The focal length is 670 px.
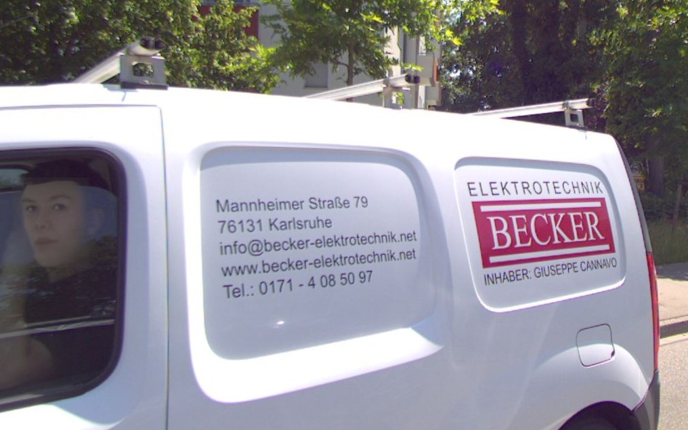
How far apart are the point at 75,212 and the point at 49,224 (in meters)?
0.11

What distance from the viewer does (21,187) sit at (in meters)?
1.62

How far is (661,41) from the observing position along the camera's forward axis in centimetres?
1230

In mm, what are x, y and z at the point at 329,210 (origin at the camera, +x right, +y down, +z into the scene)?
(-34, -15, 1969)

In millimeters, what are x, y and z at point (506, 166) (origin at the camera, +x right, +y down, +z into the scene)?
(595, -172, 2389)

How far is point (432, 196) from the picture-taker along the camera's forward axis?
7.23 feet

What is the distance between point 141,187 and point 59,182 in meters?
0.31

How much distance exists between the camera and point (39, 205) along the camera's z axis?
1.62 m

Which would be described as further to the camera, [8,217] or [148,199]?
[148,199]

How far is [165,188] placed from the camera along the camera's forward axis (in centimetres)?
174

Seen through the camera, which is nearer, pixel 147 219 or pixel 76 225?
pixel 147 219

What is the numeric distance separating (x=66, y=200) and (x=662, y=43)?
510 inches

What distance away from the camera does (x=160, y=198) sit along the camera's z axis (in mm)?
1727

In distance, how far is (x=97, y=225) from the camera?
6.03 ft

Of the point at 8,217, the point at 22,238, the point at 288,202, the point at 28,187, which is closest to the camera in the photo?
the point at 8,217

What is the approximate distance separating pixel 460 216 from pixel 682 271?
8.54 metres

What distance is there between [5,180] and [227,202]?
49 centimetres

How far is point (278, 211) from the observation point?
1857mm

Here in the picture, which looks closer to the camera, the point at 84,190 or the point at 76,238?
the point at 84,190

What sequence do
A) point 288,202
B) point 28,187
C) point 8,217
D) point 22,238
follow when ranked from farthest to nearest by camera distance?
1. point 288,202
2. point 22,238
3. point 28,187
4. point 8,217

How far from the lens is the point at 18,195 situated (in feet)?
5.42

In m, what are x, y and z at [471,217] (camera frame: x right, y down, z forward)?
(0.44, 0.01, 2.26)

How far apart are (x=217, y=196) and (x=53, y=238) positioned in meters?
0.42
